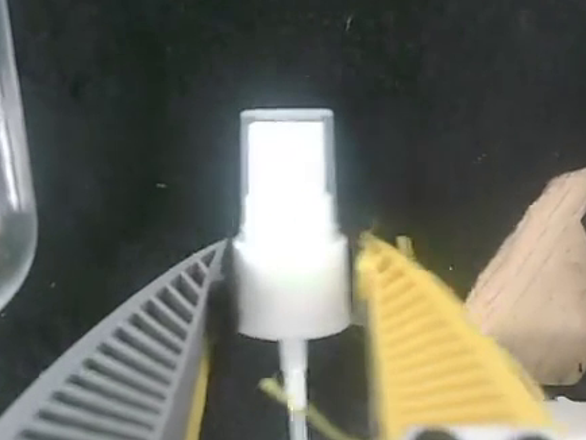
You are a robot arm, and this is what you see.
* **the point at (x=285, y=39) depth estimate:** 13.4 centimeters.
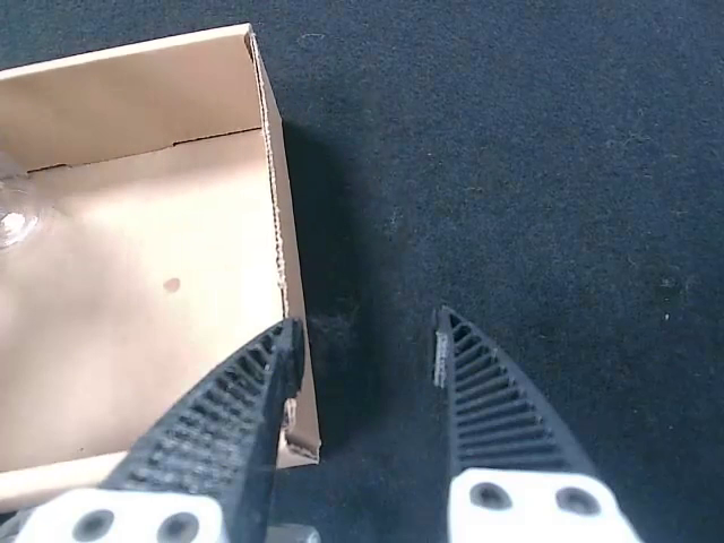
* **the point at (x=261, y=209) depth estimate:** 21.9 centimeters.
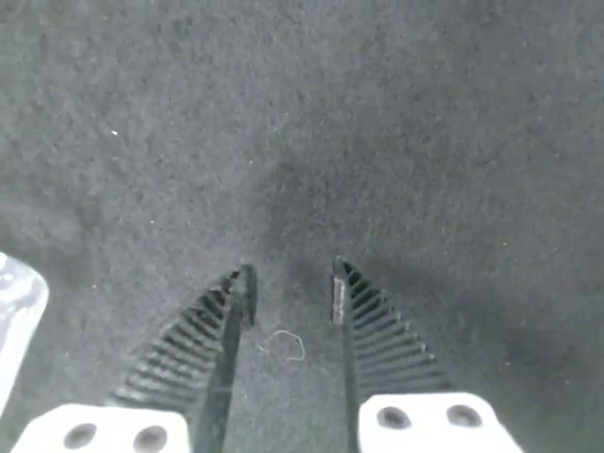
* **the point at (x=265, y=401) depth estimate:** 14.4 centimeters.
